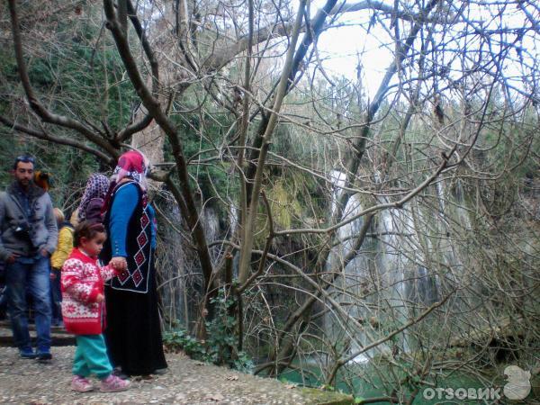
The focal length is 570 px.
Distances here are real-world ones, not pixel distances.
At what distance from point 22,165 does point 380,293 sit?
14.2 ft

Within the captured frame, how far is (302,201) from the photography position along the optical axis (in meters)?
9.81

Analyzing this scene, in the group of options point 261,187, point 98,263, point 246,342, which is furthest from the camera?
point 246,342

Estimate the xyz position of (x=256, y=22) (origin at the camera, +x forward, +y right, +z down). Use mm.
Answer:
(7609, -173, -2377)

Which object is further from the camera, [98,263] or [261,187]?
[261,187]

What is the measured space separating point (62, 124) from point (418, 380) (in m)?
4.91

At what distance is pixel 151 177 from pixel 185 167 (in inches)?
32.7

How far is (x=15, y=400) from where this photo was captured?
4.19 meters

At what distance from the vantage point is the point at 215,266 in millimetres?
7633

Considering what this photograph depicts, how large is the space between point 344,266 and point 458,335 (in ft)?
5.56

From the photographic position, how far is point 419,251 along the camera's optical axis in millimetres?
7180

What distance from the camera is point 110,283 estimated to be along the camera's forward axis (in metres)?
4.75

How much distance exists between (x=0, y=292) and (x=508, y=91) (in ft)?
22.9

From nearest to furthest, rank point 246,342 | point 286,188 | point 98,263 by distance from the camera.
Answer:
1. point 98,263
2. point 246,342
3. point 286,188

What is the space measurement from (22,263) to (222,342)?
7.53 ft

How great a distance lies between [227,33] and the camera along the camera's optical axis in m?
8.20

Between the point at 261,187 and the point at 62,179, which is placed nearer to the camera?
the point at 261,187

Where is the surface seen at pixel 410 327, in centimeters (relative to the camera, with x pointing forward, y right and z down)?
(689, 169, 149)

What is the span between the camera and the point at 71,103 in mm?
8875

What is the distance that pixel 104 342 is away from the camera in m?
4.61

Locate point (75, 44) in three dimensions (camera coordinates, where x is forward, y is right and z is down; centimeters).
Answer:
(901, -305, -248)

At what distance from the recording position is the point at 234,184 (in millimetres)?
10297

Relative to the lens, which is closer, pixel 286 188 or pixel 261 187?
pixel 261 187
